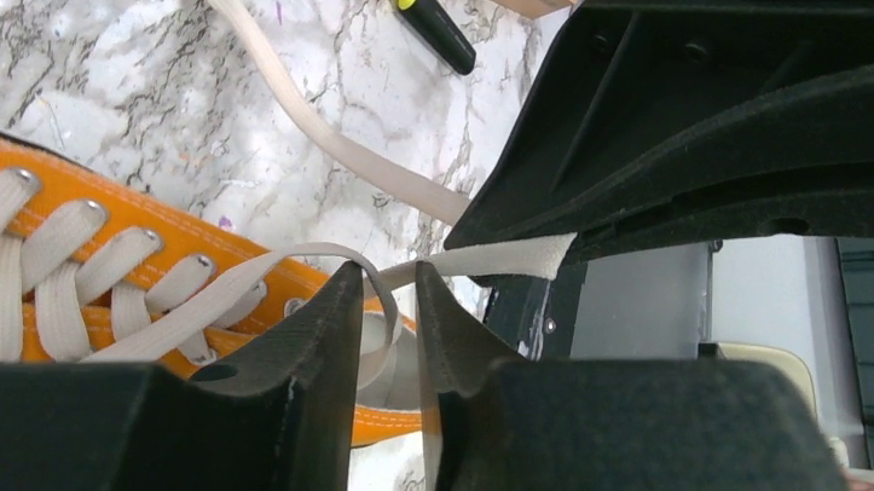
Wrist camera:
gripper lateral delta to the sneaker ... left by 91 mm
